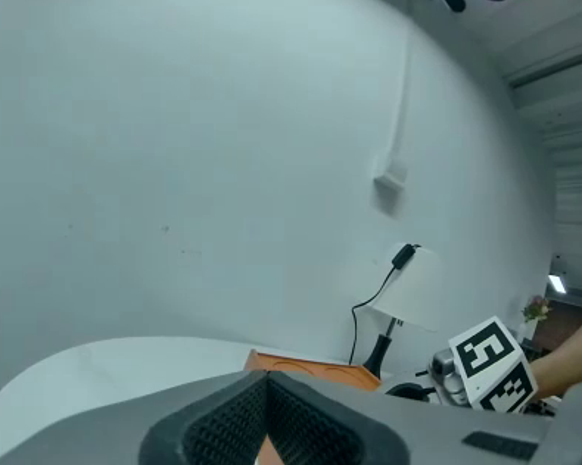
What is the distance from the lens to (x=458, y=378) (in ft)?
0.58

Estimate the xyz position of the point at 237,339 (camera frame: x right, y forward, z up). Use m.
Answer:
(-0.131, 0.509, -0.270)

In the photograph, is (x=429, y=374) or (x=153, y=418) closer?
(x=153, y=418)

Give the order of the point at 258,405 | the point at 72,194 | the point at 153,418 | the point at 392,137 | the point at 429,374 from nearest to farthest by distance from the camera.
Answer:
the point at 153,418 → the point at 258,405 → the point at 429,374 → the point at 72,194 → the point at 392,137

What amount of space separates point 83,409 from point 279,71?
802mm

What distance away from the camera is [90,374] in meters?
0.19

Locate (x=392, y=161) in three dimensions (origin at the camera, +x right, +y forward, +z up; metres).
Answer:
(0.289, 0.612, 0.206)

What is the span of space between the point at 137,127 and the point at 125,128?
0.03 m

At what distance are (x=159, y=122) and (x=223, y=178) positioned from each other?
213 millimetres

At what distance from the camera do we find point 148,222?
453 millimetres

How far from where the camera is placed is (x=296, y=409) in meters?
0.07

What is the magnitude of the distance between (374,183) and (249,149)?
1.203 ft

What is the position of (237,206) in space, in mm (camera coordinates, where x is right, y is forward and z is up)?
(-125, 521, 63)

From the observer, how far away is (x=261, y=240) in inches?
21.14

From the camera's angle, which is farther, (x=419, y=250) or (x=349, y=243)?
(x=349, y=243)

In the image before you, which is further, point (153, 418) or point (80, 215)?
point (80, 215)

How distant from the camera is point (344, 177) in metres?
0.61

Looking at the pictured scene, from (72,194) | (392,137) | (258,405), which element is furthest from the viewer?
(392,137)

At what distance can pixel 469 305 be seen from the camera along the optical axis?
81.4 cm

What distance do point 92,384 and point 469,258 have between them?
1180 millimetres

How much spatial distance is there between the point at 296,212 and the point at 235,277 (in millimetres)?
224

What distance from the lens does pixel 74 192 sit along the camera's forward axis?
15.47 inches

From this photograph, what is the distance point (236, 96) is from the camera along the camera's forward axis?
525 mm
